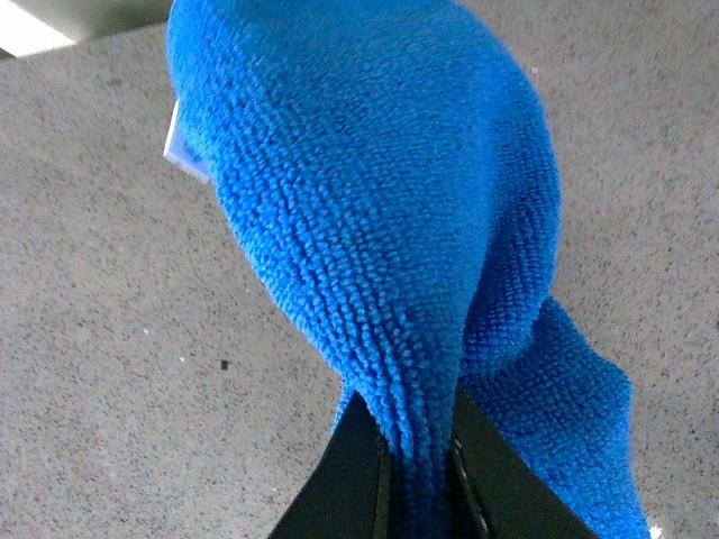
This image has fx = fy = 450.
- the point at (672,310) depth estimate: 29.9cm
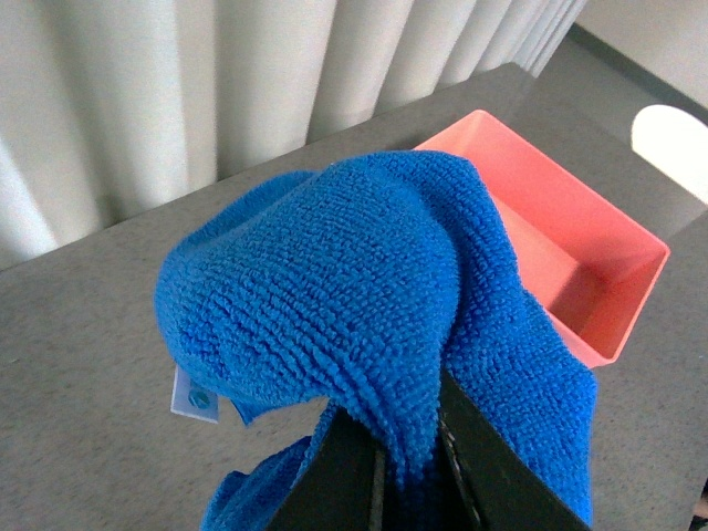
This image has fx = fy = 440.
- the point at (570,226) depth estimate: 64.3cm
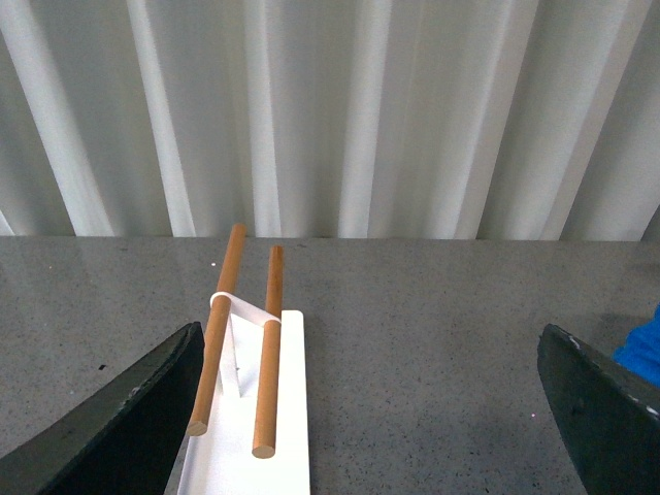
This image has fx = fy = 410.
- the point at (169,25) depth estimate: 50.7cm
